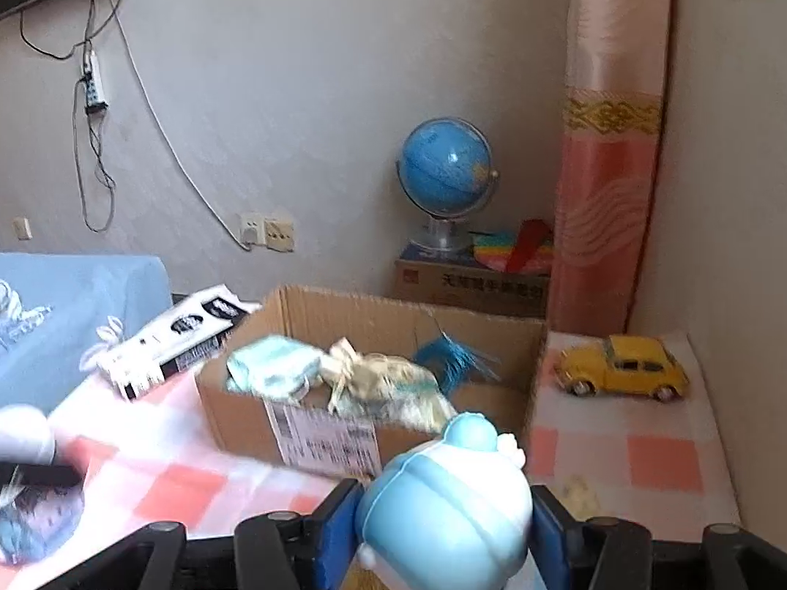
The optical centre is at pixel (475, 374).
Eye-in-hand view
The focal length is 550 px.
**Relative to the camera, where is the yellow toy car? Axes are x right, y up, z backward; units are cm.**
(15.1, 0.4, -44.0)

